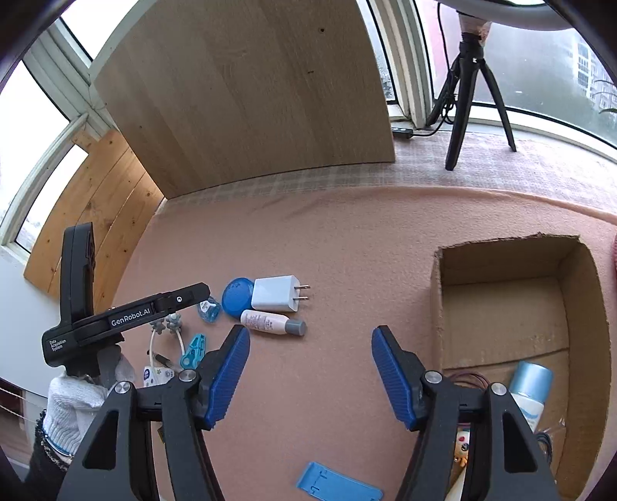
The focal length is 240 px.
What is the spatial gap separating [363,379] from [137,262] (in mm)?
518

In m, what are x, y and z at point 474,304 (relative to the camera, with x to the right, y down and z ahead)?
(0.152, 0.034, 0.178)

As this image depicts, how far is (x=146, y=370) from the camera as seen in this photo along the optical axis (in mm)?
256

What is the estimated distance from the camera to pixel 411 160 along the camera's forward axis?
29.1 centimetres

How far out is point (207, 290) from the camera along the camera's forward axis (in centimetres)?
22.7

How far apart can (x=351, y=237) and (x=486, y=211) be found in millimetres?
169

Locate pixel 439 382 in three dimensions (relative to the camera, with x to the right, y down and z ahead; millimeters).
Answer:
(47, 42, 69)

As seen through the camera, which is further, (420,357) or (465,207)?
(465,207)

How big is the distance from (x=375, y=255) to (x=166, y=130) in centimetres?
43.5

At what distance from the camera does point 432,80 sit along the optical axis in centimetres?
26.2

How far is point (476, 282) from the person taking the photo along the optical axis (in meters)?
0.184

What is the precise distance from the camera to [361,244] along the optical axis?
257mm

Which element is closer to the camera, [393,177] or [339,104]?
[339,104]

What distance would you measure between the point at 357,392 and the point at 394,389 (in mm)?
130

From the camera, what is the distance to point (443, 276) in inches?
7.30

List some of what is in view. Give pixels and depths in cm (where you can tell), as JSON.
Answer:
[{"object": "sunscreen bottle", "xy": [529, 389]}, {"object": "cardboard box", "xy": [501, 297], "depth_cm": 16.8}, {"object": "grey cap", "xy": [295, 327], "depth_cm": 22.4}, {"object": "worktop", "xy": [347, 239], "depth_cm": 26.6}]

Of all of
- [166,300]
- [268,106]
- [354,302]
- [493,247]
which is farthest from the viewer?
[268,106]

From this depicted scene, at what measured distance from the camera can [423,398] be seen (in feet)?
0.215
